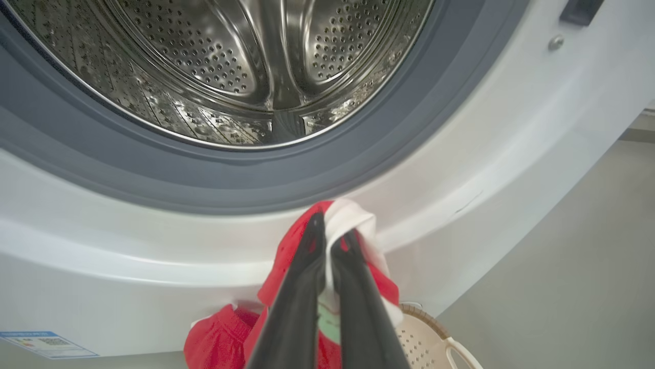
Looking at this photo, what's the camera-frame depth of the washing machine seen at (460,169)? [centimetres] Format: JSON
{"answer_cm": 20.4}
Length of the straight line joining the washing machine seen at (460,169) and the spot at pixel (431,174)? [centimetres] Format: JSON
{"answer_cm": 2.4}
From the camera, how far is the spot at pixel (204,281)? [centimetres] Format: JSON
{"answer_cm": 24.4}
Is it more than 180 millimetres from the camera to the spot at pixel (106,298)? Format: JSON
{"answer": true}
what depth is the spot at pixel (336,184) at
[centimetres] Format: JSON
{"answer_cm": 19.4}
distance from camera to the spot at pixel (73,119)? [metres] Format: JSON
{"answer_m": 0.173}
